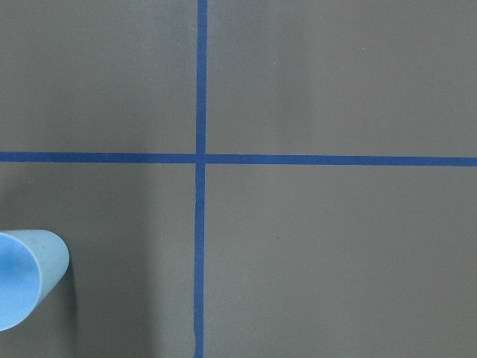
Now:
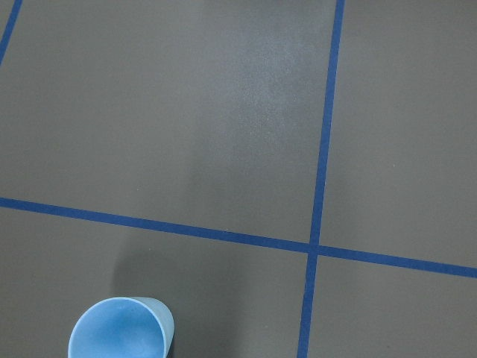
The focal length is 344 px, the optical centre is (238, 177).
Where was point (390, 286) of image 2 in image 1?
[276, 184]
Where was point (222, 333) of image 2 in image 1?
[119, 250]
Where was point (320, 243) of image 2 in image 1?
[207, 152]
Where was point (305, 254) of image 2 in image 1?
[193, 165]
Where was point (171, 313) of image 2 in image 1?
[62, 241]
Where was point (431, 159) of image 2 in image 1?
[311, 53]
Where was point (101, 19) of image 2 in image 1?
out of view
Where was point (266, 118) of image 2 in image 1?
[135, 24]
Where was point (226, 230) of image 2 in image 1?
[109, 152]
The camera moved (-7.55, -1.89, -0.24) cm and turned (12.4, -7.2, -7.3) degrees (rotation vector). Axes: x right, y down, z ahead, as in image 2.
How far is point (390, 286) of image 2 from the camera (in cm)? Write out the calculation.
In image 1: (276, 184)
Lens distortion: small
Without the rotation = (276, 184) rotated by (-12.4, 7.2, 7.3) degrees = (316, 269)
Parallax in x = 316 - 390 = -74 px
Pixels from centre = 316 - 238 = 78 px
Depth = (focal length · move right - pixels from centre · move ahead) / parallax = (344 · (-7.55) - 78 · (-0.24)) / (-74) = (-2597.2 - (-18.72)) / (-74) = -2578.48 / (-74) = 34.8 cm
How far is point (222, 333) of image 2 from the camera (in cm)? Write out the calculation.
In image 1: (119, 250)
Lens distortion: small
Without the rotation = (119, 250) rotated by (-12.4, 7.2, 7.3) degrees = (146, 314)
Parallax in x = 146 - 222 = -76 px
Pixels from centre = 146 - 238 = -92 px
Depth = (focal length · move right - pixels from centre · move ahead) / parallax = (344 · (-7.55) - (-92) · (-0.24)) / (-76) = (-2597.2 - 22.08) / (-76) = -2619.28 / (-76) = 34.5 cm
